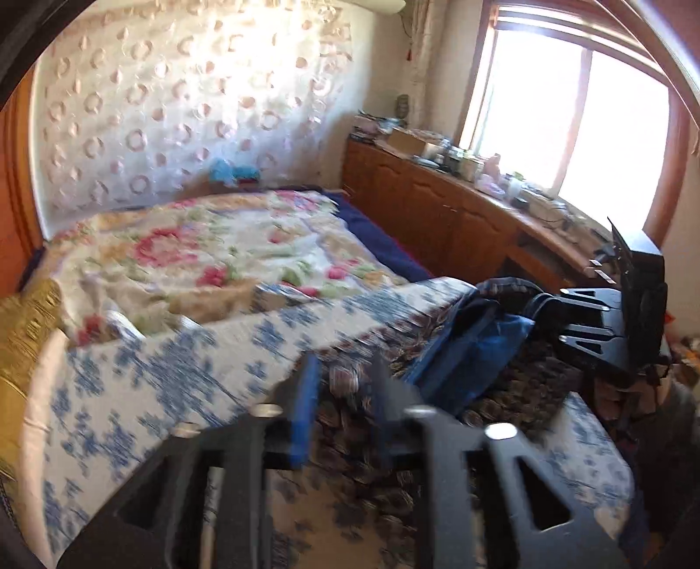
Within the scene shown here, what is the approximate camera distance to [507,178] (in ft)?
3.968

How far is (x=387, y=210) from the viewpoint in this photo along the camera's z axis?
5.473 feet

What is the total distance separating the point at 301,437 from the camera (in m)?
0.071

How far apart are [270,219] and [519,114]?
5.231 ft

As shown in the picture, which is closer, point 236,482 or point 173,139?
point 236,482

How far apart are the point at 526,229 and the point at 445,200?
1.546 feet

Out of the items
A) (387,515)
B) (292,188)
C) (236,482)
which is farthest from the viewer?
(292,188)

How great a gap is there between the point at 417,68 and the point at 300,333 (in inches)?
81.93

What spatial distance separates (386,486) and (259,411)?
12.7cm

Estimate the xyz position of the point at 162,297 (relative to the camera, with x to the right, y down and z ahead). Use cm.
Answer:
(-46.0, 0.9, 57.3)

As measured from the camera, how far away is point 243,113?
4.448 ft

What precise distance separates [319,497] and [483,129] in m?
1.980

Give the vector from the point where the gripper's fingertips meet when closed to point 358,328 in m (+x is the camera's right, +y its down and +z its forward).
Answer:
(0.014, -0.002, 0.131)

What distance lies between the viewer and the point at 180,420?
154mm

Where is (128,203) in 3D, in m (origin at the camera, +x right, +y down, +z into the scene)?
(-1.420, -0.595, 1.273)

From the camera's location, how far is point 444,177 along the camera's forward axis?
1272mm

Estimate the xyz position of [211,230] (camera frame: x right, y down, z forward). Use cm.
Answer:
(-47.7, -22.7, 86.6)

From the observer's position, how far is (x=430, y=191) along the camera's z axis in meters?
1.343

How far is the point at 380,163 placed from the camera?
1.613 m

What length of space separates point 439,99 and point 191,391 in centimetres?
208.1

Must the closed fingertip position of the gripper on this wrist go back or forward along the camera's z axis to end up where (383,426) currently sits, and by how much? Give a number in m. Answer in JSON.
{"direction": "back", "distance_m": 0.057}

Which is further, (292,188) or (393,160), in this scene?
(292,188)

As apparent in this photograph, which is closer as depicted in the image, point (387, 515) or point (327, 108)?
point (387, 515)

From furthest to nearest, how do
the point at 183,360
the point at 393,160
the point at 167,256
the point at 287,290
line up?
1. the point at 393,160
2. the point at 167,256
3. the point at 287,290
4. the point at 183,360

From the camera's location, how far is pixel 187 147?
4.288 ft

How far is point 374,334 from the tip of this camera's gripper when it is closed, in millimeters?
130

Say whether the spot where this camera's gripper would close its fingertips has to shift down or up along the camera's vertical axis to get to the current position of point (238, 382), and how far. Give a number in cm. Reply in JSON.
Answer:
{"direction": "down", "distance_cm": 3.4}
